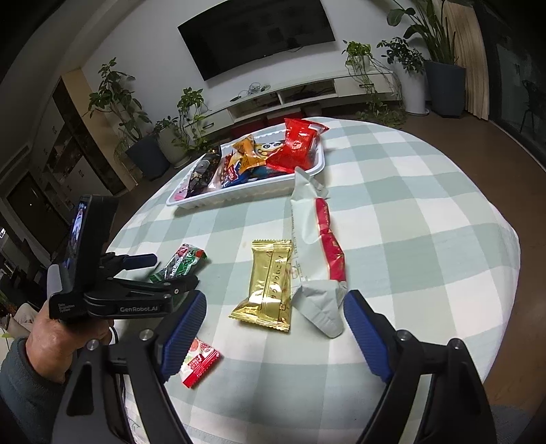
The depth of the gold packet at <268, 283> is 0.182 m.
The point at <112, 163> and the gold packet at <268, 283> sit about 3.087 m from each other.
Of the point at <112, 163> and the point at <226, 322>, the more remote from the camera is the point at <112, 163>.
The estimated depth of the point at <124, 163> from the camera is 2.190 m.
Compared with the point at <134, 244>, the point at <113, 148> is farther from the lens by 1.703 m.
